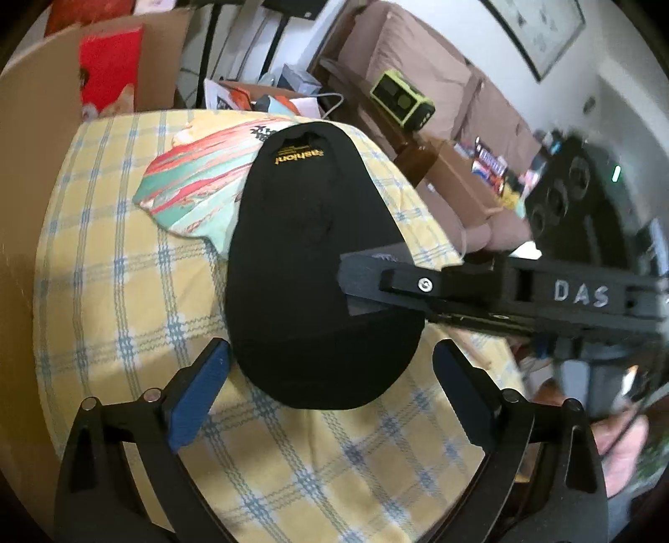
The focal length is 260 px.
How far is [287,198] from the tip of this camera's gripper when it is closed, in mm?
87

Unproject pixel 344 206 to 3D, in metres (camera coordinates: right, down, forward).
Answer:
(0.008, -0.040, 0.160)

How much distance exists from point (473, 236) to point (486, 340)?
687 millimetres

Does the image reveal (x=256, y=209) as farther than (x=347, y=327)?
Yes

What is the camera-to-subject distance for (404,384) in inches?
5.79

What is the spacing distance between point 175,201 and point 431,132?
3.295 ft

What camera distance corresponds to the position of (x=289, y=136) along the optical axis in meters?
0.201

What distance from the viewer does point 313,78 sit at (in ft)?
2.345

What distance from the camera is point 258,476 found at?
88mm

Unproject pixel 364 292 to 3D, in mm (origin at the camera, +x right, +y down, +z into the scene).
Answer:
(14, 10, 112)

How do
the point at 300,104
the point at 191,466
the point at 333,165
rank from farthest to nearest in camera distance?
the point at 300,104
the point at 333,165
the point at 191,466

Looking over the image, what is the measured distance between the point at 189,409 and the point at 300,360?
0.176 ft

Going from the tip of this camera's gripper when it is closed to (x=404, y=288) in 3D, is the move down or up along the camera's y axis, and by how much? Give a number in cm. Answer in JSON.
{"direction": "up", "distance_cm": 2.7}

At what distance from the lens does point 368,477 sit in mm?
105

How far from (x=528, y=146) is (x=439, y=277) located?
2095mm

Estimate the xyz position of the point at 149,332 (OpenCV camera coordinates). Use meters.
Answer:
(-0.090, 0.031, 0.102)

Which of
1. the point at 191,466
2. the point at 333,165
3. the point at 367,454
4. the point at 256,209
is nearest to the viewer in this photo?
the point at 191,466

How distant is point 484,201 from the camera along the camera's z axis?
788mm

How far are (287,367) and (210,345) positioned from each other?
36 mm

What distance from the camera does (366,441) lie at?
0.385 feet

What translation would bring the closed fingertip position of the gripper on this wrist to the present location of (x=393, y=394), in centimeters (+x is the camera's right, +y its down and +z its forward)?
(3.7, 4.1, 1.0)

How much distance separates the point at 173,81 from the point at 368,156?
52.9 cm

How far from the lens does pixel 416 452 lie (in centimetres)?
12.3

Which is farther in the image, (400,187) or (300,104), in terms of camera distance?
(300,104)

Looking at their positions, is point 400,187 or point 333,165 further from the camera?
point 400,187

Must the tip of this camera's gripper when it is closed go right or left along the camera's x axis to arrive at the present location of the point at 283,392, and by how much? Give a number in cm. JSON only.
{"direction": "left", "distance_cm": 2.1}

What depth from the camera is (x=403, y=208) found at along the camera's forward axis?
250 mm
